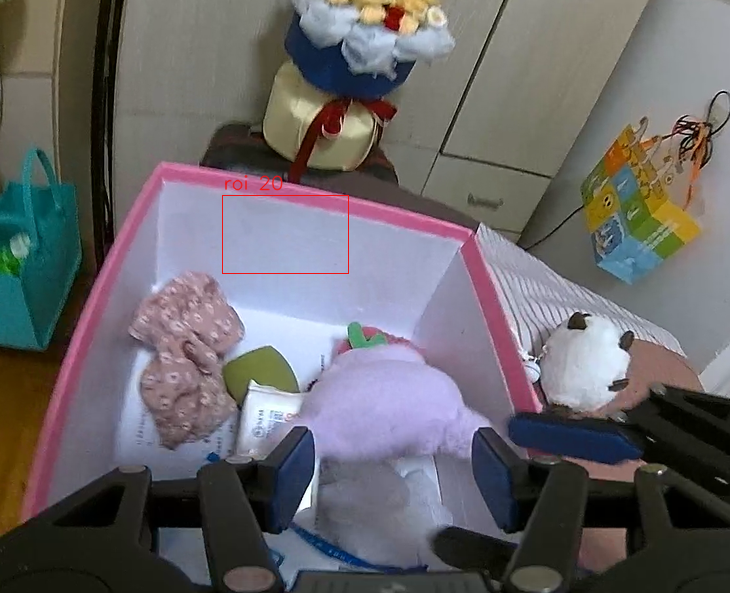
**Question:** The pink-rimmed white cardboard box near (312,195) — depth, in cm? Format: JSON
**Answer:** {"value_cm": 29.0}

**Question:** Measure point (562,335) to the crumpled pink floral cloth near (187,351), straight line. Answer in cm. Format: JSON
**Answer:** {"value_cm": 28.9}

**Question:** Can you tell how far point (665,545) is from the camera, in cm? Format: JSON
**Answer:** {"value_cm": 5.7}

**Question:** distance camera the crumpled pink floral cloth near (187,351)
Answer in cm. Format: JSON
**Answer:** {"value_cm": 22.9}

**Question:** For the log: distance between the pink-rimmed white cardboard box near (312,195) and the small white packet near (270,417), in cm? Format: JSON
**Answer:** {"value_cm": 13.3}

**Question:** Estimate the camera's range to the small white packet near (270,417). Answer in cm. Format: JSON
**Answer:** {"value_cm": 24.0}

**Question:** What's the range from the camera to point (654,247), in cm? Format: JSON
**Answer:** {"value_cm": 78.2}

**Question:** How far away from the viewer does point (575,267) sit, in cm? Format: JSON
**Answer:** {"value_cm": 111.7}

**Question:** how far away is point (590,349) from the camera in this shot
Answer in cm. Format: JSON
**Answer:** {"value_cm": 35.3}

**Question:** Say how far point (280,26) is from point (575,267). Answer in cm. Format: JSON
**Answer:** {"value_cm": 85.5}

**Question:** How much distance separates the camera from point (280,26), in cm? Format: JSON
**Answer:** {"value_cm": 79.2}

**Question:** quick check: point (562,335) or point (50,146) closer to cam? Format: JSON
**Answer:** {"value": "point (562,335)"}

